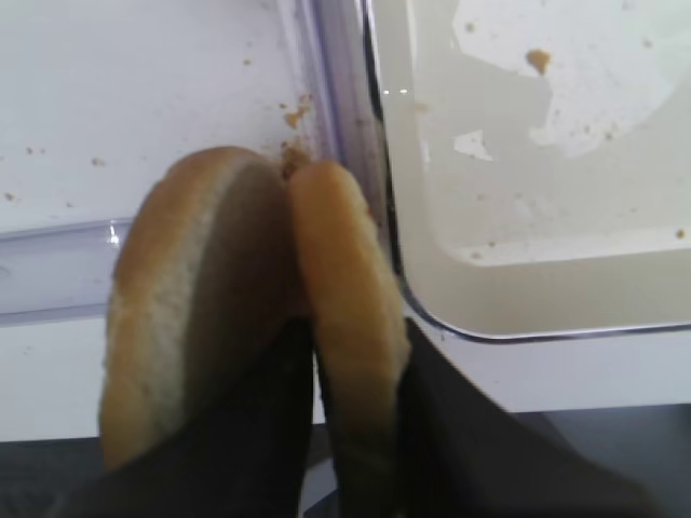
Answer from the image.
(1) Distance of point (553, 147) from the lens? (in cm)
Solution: 14.8 centimeters
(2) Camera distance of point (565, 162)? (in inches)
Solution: 5.9 inches
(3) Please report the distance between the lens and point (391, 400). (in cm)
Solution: 8.6 centimeters
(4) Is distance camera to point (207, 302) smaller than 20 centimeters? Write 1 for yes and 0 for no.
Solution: 1
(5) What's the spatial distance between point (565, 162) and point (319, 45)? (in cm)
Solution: 7.6 centimeters
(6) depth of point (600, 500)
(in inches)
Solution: 2.1 inches
